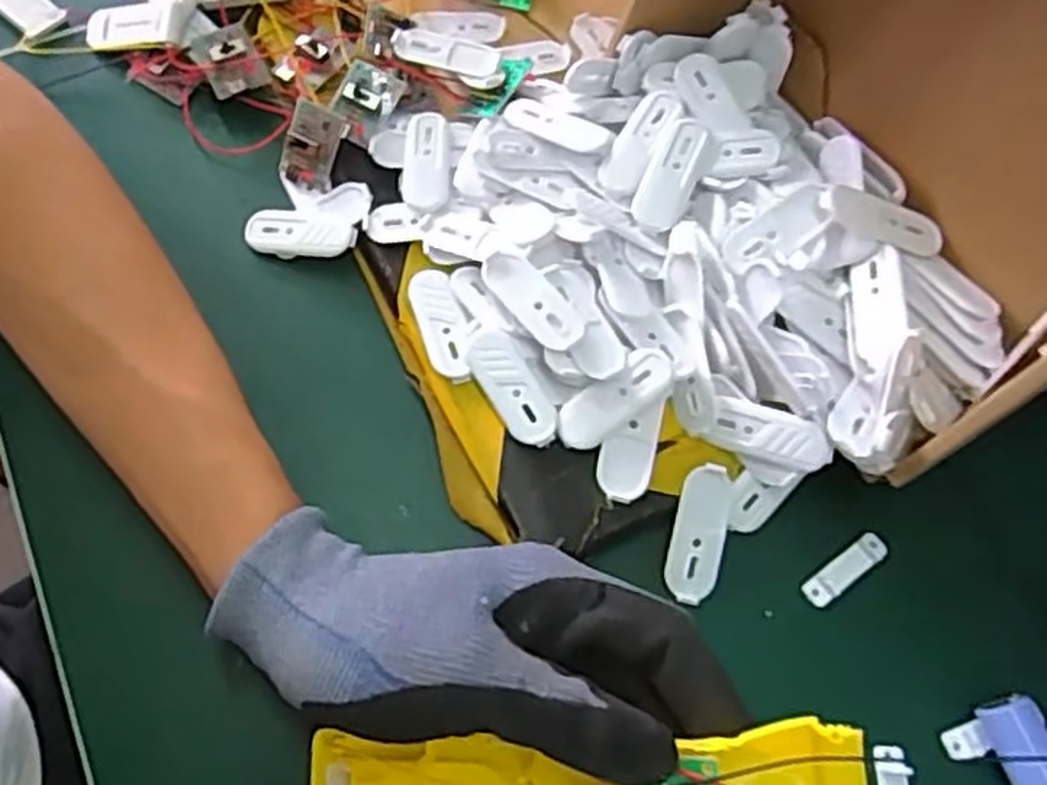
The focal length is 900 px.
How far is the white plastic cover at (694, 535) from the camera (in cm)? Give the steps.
Edges: (715, 464), (684, 605)
Real size ≈ 5.3 cm
Size in the image = sqrt((715 - 684)^2 + (605 - 464)^2) = 144 px
Distance = focal length * real size / size in the image = 900 * 5.3 / 144 = 33.1 cm
